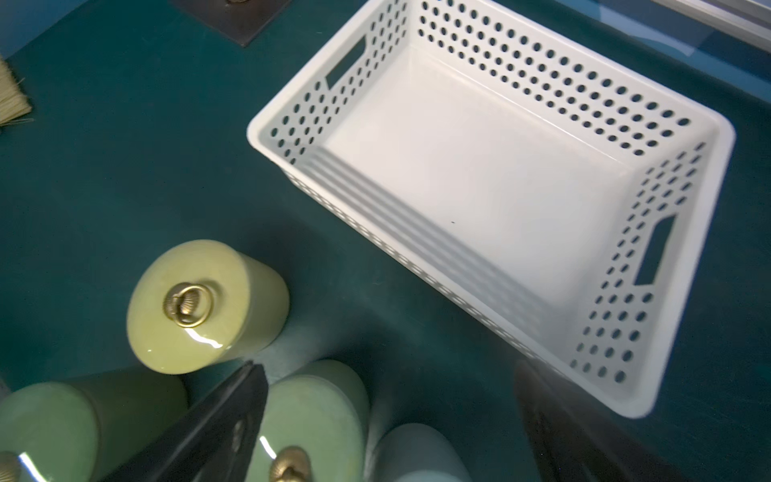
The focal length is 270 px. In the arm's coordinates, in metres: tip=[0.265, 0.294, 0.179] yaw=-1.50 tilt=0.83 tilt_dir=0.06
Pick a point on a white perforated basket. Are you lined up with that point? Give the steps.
White perforated basket: at (523, 168)
Spot straight below the gripper: (383, 359)
Offset right in the picture ≈ 0.160 m
Offset up in the picture ≈ 0.190 m
Picture right, in the arm's axes = (cos(yaw), sin(yaw)) = (cos(-1.50), sin(-1.50)) = (0.071, -0.997)
Picture up, in the arm's axes = (-sin(yaw), cos(yaw)) = (0.997, 0.071)
Move = offset right * picture right + offset up * picture up = 0.160 * (0.071, -0.997) + 0.190 * (0.997, 0.071) = (0.201, -0.146) m
New position = tip + move = (0.265, 0.294) + (0.201, -0.146) = (0.466, 0.148) m
Distance to move = sqrt(0.201^2 + (-0.146)^2) = 0.248 m
Lined up (within 0.02 m)? 0.248 >= 0.02, so no
